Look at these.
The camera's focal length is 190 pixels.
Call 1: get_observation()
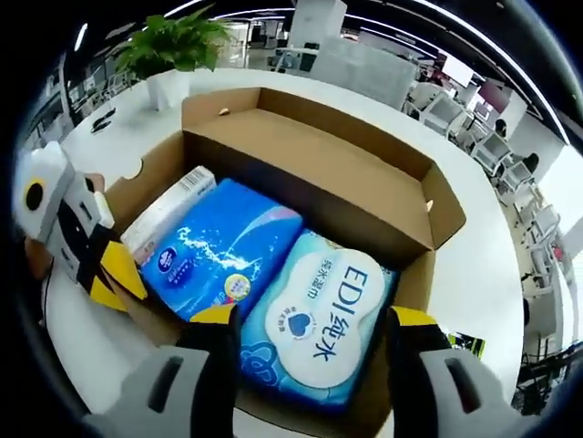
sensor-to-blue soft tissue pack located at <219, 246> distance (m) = 0.140
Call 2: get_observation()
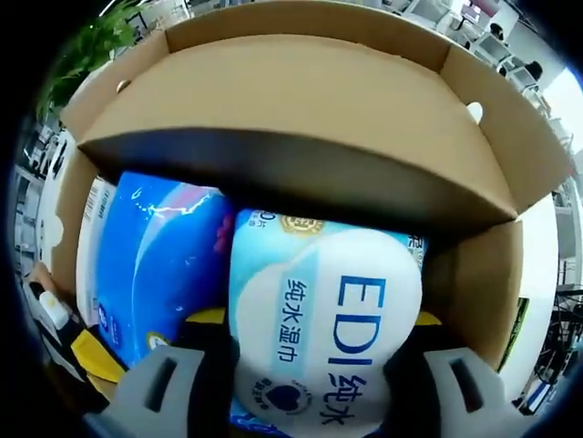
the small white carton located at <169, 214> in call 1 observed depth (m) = 0.142
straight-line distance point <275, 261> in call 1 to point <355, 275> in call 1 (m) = 0.063
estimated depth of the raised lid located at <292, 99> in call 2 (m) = 0.052
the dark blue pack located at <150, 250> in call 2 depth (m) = 0.070
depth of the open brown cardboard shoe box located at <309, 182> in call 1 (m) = 0.149
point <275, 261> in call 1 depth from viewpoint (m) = 0.146
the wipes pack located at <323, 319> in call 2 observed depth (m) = 0.068
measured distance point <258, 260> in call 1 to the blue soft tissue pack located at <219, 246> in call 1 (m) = 0.034
